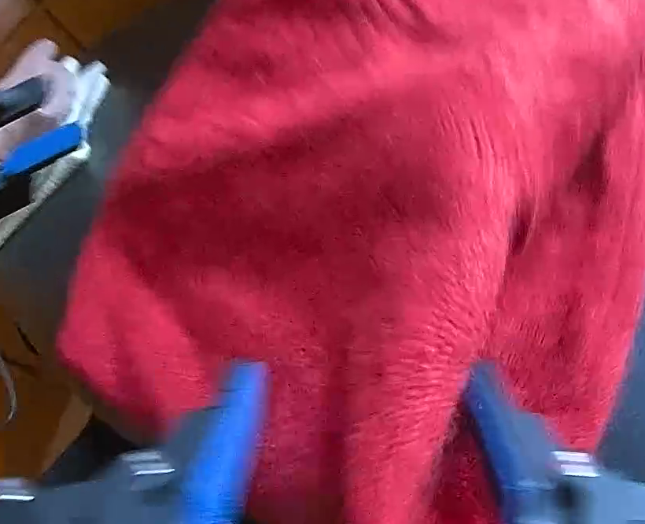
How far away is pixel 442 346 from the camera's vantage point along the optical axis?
0.332ft

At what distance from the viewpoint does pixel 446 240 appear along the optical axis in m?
0.107

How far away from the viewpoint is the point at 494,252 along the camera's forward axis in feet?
0.352

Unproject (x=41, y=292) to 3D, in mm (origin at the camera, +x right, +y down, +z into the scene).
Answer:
(-234, 28, 350)

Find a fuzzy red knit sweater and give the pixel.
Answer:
(396, 177)

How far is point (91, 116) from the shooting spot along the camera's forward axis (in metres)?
0.508

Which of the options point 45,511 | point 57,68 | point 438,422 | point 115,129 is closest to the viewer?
point 45,511

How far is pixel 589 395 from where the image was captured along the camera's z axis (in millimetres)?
116

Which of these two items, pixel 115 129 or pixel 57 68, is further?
pixel 57 68

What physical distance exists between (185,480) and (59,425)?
4.831 ft

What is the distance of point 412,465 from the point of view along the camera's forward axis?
3.81 inches

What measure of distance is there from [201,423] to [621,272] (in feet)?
0.407

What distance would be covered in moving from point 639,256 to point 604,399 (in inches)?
1.85

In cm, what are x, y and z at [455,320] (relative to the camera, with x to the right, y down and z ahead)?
(2.9, 1.3, 10.3)

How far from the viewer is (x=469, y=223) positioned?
0.106 m

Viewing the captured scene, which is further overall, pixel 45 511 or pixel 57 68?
pixel 57 68

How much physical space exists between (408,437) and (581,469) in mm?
39

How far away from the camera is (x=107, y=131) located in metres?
0.440
